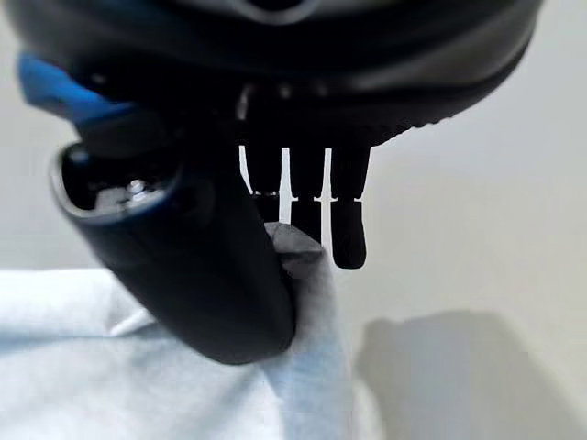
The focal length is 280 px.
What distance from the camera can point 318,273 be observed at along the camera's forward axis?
0.304 ft

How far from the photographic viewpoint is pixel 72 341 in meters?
0.169

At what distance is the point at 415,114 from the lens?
70mm

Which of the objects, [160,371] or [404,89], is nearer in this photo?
[404,89]

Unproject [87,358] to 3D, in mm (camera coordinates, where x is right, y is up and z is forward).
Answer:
(-123, -77, 165)

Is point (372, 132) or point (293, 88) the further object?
point (372, 132)

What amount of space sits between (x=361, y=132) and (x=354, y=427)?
159 millimetres

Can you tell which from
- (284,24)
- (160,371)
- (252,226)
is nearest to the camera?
(284,24)

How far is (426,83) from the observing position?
6.1cm

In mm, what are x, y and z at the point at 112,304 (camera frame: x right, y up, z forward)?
(-109, -45, 167)

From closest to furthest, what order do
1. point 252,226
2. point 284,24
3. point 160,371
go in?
point 284,24, point 252,226, point 160,371

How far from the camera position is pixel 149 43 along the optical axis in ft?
0.144

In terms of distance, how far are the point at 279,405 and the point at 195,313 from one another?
0.088m

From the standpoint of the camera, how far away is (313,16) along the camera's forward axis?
4.5cm

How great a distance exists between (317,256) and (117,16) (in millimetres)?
77

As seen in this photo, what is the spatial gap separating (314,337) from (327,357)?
1.3cm

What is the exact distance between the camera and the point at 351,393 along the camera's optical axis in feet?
0.411

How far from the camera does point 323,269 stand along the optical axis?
0.307 feet

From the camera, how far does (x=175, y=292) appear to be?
62 mm

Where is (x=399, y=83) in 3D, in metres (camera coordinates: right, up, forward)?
(0.023, 0.032, 0.061)

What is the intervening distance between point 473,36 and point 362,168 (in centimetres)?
8.1

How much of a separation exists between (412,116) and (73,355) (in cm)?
21.5

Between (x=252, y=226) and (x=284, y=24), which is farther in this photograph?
(x=252, y=226)
